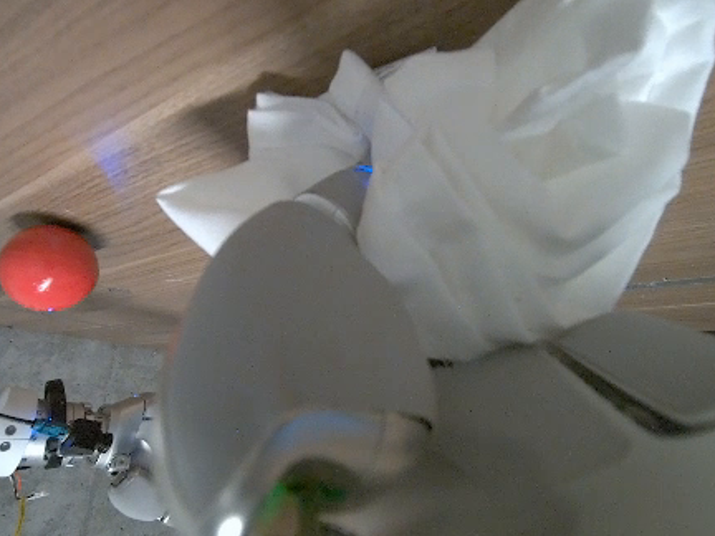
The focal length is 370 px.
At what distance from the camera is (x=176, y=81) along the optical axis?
134mm

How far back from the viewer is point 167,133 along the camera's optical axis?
0.159 metres

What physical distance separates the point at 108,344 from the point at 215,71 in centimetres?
92.7

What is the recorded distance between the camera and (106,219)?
0.771ft

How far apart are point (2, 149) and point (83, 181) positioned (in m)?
0.036

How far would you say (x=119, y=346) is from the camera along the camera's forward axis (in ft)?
2.817

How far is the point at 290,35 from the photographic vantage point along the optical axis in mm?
119

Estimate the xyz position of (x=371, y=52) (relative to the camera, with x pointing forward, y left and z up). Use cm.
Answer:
(12.4, -0.4, 6.6)

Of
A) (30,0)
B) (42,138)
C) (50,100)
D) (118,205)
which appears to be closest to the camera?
(30,0)

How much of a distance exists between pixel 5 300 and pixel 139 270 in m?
0.303

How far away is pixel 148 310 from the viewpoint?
0.478 metres

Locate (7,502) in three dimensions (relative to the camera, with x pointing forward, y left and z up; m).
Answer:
(0.628, 0.671, -0.412)

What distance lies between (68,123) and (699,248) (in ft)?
1.231

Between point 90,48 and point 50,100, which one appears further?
point 50,100

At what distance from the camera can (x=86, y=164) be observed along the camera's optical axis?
18.0cm

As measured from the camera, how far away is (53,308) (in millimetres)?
234

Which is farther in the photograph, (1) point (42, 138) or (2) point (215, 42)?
(1) point (42, 138)

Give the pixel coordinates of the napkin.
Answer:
[518, 176]
